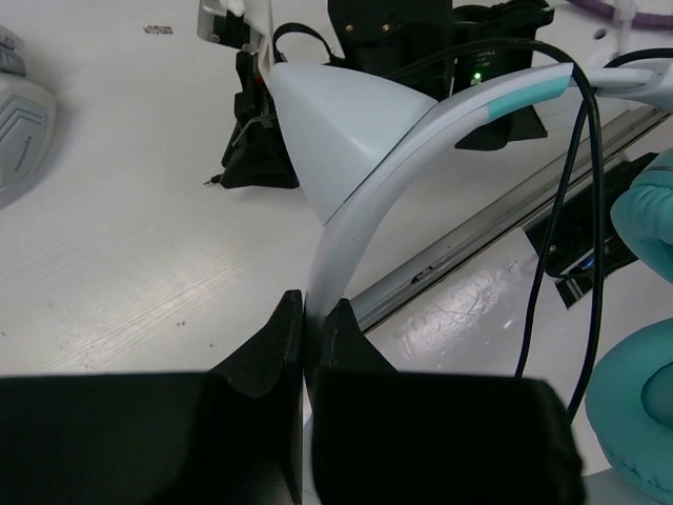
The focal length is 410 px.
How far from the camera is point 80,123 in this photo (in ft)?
1.466

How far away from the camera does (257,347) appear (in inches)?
3.60

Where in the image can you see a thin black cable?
[543,266]

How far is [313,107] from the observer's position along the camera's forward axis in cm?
11.7

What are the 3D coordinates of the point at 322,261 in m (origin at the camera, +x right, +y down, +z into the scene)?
(-0.004, 0.001, 0.121)

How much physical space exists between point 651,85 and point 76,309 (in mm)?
493

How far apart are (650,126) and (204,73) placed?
0.620 meters

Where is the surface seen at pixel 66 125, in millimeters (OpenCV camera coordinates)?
(-293, -142, 444)

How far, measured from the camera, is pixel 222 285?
1.518ft

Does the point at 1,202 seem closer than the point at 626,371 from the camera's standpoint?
No

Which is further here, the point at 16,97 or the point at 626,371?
the point at 16,97

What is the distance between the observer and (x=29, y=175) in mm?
421

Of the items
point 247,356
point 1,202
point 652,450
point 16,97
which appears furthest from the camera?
point 1,202

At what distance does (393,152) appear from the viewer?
4.34 inches

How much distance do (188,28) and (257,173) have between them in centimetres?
24.0

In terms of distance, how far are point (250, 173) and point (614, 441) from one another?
320 millimetres

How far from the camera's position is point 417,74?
274 mm

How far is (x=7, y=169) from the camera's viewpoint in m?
0.386
